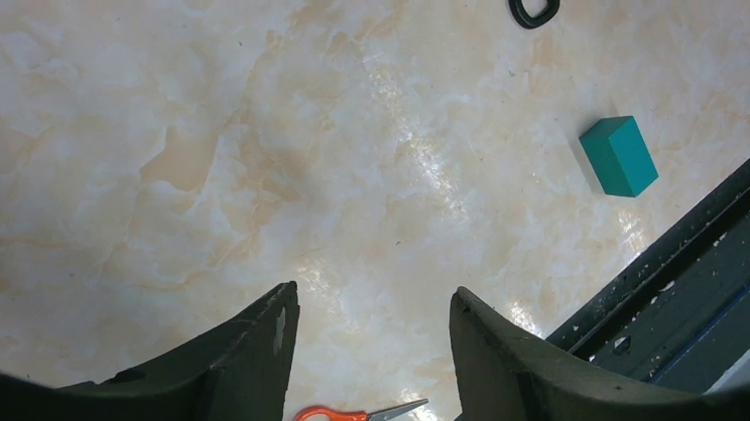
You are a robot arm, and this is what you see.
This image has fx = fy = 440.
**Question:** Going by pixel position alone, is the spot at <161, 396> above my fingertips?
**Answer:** No.

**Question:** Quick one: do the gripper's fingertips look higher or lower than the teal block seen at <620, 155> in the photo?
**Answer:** Lower.

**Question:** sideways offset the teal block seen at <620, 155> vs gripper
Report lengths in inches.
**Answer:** Right: 6.5 in.

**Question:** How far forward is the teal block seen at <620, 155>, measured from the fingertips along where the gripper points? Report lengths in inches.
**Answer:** Approx. 5.7 in.

